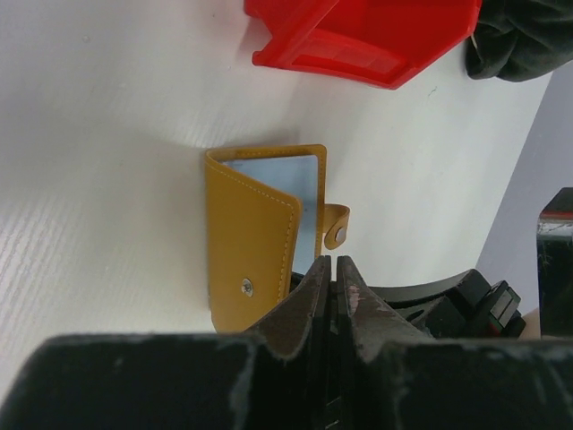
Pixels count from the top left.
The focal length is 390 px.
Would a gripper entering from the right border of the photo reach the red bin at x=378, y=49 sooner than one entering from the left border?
yes
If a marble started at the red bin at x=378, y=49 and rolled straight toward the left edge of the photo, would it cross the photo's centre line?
yes
